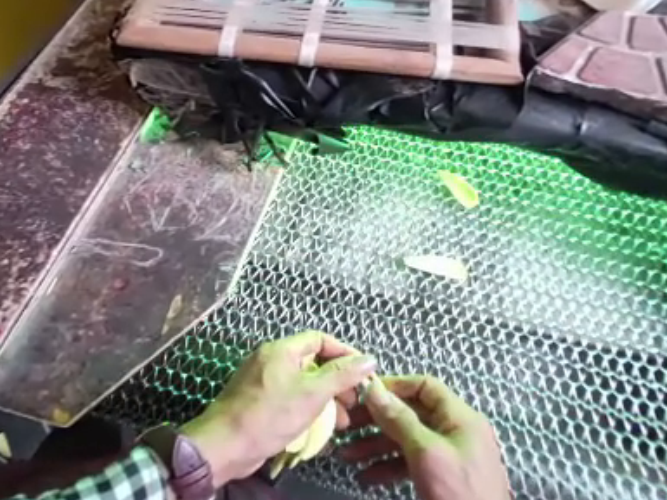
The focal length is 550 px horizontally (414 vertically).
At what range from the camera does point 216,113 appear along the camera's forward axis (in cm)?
43.3

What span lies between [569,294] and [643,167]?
0.18 meters

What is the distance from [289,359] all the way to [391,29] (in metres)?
0.34

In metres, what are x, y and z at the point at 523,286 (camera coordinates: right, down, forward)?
(0.169, 0.036, 0.550)

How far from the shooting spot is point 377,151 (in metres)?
0.57

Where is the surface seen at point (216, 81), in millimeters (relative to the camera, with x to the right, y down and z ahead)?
(-93, -178, 403)

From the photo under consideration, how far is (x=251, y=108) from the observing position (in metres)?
0.42

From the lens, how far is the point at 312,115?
0.40 meters

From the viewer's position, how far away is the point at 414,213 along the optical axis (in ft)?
1.83

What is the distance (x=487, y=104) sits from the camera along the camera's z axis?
0.39 m

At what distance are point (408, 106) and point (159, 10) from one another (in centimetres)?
21.7

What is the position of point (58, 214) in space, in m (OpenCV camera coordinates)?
(-0.245, -0.041, 0.466)

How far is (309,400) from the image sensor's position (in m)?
0.39

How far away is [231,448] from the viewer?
14.08 inches

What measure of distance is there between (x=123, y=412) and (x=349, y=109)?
376 mm

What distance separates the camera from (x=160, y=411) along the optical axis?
0.49m

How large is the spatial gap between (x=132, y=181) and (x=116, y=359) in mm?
202
